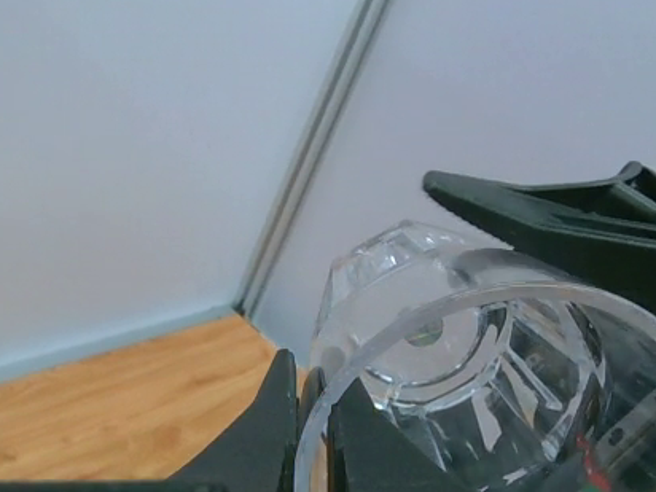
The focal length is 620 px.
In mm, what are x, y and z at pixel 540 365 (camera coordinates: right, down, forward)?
(63, 35, 181)

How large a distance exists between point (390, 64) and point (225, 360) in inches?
16.87

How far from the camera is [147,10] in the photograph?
0.560 m

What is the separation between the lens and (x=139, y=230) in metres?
0.705

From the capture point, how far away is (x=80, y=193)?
61.4 centimetres

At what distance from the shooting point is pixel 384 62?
78.8 cm

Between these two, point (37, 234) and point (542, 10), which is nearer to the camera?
point (37, 234)

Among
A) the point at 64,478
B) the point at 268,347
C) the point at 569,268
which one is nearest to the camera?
the point at 569,268

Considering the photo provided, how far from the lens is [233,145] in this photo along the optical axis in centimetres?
74.7

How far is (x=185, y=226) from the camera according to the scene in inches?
30.05

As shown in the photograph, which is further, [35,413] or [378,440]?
[35,413]

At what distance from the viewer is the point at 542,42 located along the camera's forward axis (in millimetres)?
679

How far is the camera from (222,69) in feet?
2.185

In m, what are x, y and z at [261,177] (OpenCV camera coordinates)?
(-0.087, -0.089, 0.827)

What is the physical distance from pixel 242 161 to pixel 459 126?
0.265 m

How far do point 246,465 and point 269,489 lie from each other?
10mm

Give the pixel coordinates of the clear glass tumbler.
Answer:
[484,352]

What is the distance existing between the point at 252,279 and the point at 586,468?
0.793 meters
